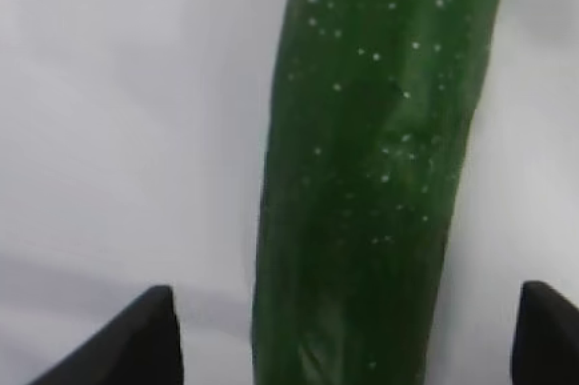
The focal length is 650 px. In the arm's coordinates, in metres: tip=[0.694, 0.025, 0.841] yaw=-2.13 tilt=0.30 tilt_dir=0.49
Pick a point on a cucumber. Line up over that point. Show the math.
Cucumber: pixel (374, 203)
Going straight down, the gripper lands at: (363, 289)
Error right in the image ≈ 0.001 m
Error up in the image ≈ 0.019 m
Image right, in the arm's axes = (cos(yaw), sin(yaw)) = (cos(-2.13), sin(-2.13)) = (-0.531, -0.848)
Image up, in the arm's axes = (-sin(yaw), cos(yaw)) = (0.848, -0.531)
Move = error right * image right + error up * image up = 0.001 * (-0.531, -0.848) + 0.019 * (0.848, -0.531) = (0.016, -0.011) m
New position = tip + move = (0.694, 0.025) + (0.016, -0.011) = (0.710, 0.014) m
Length of the move = sqrt(0.016^2 + (-0.011)^2) = 0.019 m
Lined up before moving (within 0.02 m)? 0.019 < 0.02, so yes
